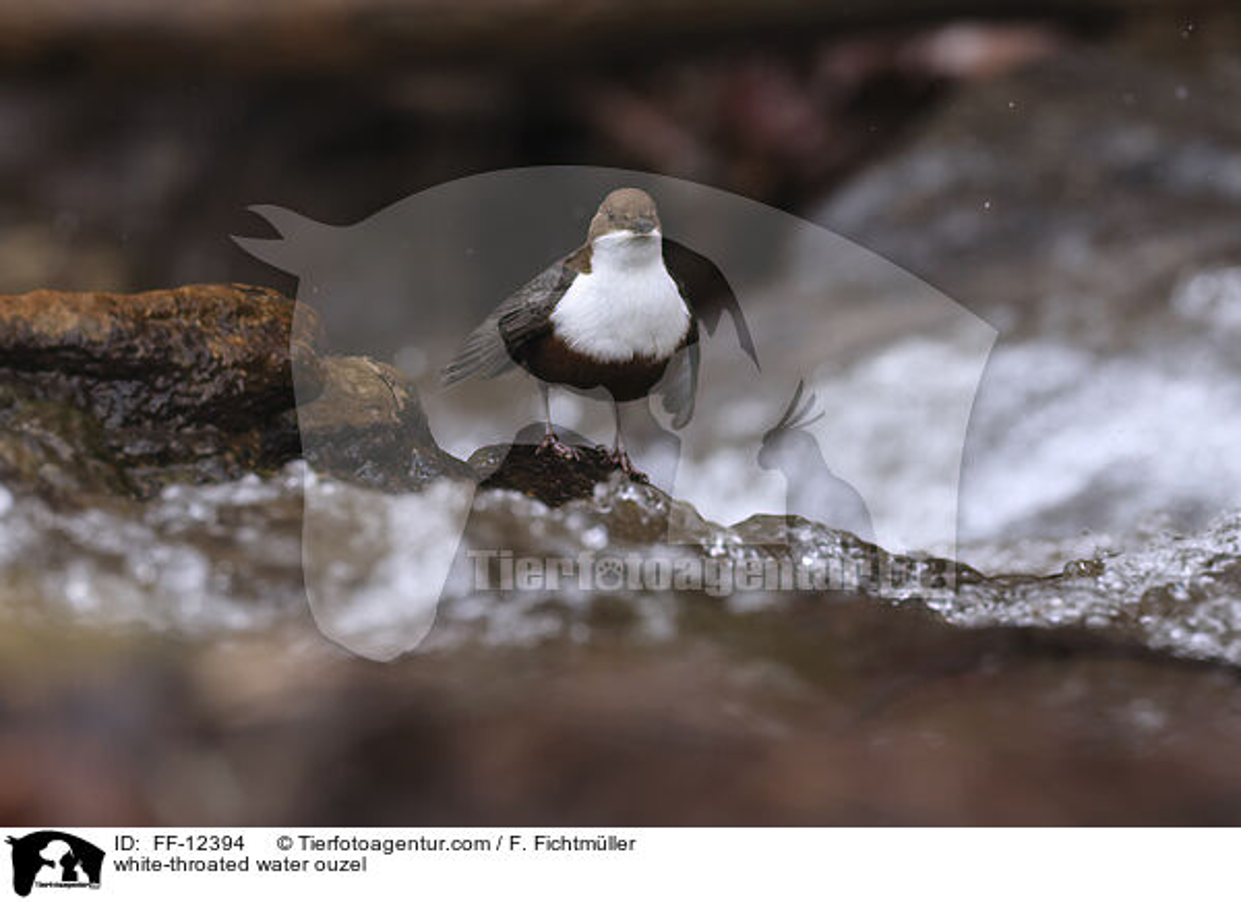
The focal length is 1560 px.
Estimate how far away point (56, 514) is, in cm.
77.6
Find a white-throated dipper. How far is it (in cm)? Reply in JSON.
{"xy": [594, 319], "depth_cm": 74.6}
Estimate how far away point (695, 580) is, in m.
0.82
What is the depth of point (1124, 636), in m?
0.85
